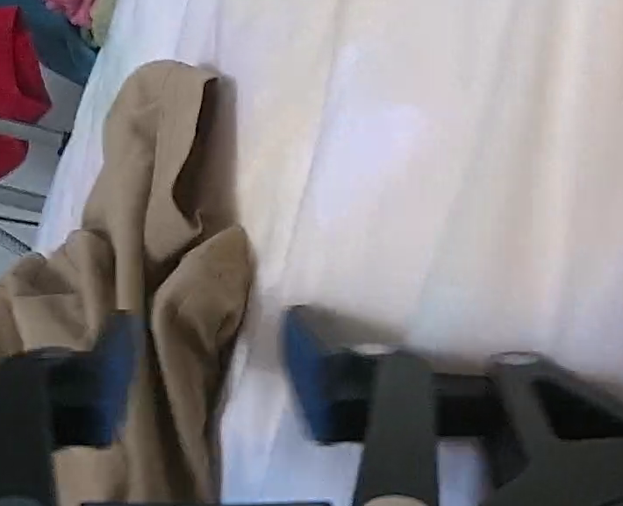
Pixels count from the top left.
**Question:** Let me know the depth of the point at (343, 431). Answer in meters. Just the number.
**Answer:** 0.096

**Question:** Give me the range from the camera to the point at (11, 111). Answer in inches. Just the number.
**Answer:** 42.1

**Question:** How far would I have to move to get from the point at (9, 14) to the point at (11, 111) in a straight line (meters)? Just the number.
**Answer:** 0.179

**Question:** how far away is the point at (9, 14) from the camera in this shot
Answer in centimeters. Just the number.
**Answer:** 99.1

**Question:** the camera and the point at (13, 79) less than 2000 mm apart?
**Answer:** yes

